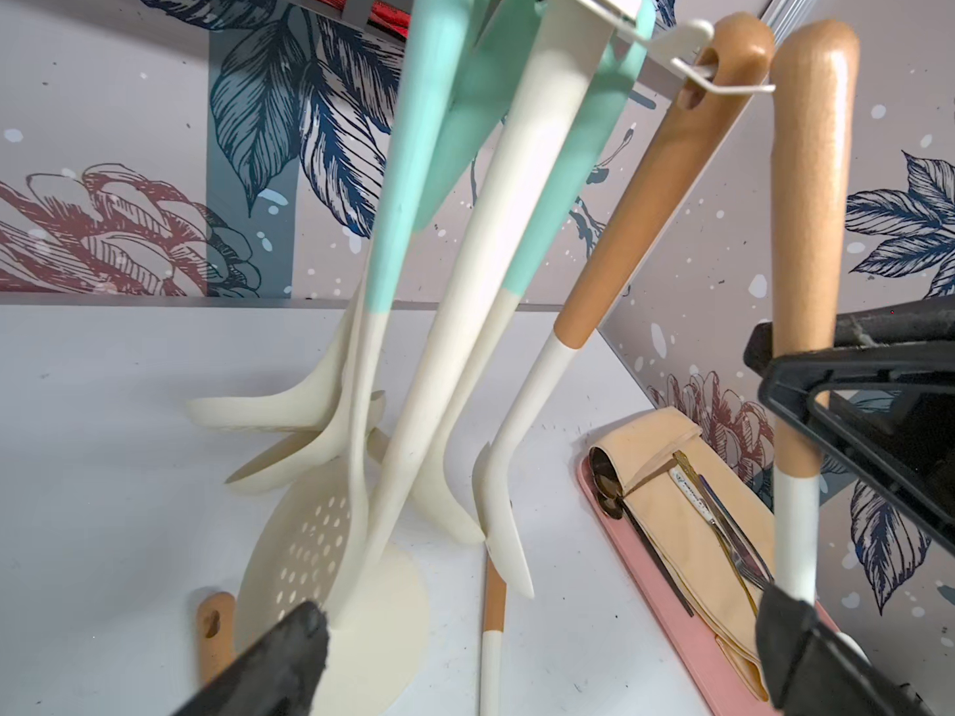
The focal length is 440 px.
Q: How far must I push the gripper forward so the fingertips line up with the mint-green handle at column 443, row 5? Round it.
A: Counting only the direction the gripper points, the mint-green handle at column 443, row 5 is ahead of the jaw tips by 0.09 m.
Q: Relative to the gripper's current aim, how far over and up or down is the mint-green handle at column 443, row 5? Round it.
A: For the TCP to aim directly at the mint-green handle at column 443, row 5, the required in-plane correction is 0.03 m left and 0.12 m up.
